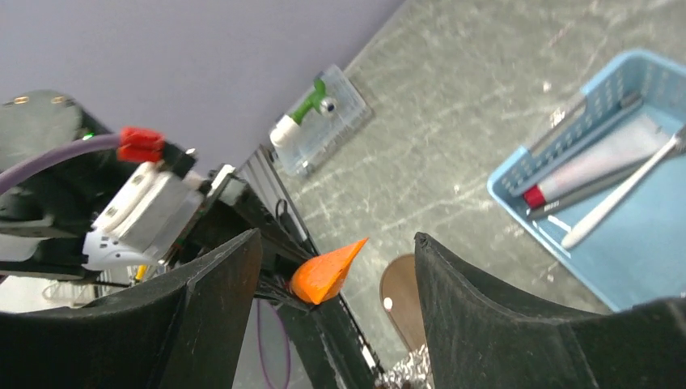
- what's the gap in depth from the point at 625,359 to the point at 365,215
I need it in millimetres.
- roughly 561 mm
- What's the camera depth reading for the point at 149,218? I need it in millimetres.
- roughly 177 mm
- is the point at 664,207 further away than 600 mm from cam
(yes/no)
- no
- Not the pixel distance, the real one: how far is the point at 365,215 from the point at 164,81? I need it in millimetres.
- roughly 428 mm
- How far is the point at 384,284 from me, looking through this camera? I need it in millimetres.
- roughly 511 mm
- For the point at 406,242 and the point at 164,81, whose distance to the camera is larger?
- the point at 164,81
